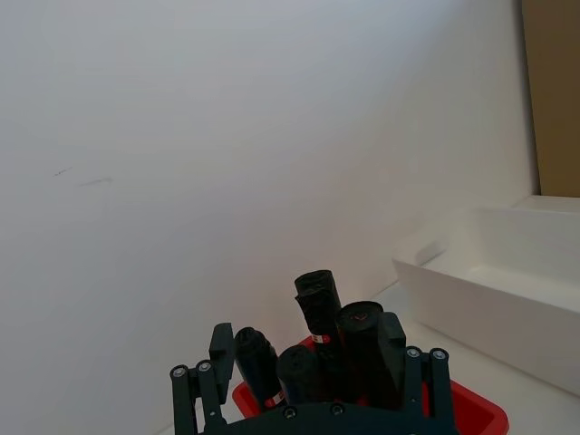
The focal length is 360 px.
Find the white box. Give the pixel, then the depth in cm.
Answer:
[488, 272], 58.5 cm

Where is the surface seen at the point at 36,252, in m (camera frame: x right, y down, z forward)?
(-0.291, 0.046, 0.403)

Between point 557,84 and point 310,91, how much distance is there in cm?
53.6

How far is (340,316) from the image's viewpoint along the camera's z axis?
337 millimetres

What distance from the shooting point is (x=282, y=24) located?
1.678 feet

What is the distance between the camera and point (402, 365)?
0.16 meters

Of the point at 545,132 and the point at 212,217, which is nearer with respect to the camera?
the point at 212,217

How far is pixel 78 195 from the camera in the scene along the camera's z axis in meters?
0.42

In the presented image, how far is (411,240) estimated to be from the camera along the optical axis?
0.56 m

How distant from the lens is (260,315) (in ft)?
1.78

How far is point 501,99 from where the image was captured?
74.5cm

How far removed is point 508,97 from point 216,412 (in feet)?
2.79

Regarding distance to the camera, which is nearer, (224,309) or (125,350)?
(125,350)

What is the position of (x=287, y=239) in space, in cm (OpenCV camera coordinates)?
(-0.6, 4.2, 55.1)

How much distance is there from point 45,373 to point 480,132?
2.702 ft

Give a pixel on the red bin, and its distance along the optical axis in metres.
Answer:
[470,408], 0.318 metres

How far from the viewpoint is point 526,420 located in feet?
1.17

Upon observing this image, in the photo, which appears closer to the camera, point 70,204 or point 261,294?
point 70,204

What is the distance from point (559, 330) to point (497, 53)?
60.7 centimetres
